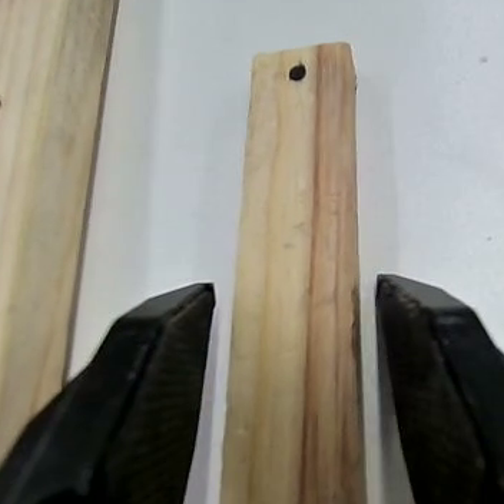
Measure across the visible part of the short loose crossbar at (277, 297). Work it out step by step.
Actual size: about 2.7 cm
Edge pixels: (234, 297), (358, 297)
Size in the image = 358 - 234 = 124 px
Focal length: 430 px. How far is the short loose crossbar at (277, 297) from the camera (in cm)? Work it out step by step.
Distance = focal length * actual size / size in the image = 430 * 2.7 / 124 = 9.4 cm
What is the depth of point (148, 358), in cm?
6.7
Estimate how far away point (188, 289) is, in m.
0.091
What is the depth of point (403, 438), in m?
0.084
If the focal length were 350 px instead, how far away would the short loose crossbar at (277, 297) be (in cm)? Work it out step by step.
Distance = focal length * actual size / size in the image = 350 * 2.7 / 124 = 7.6 cm
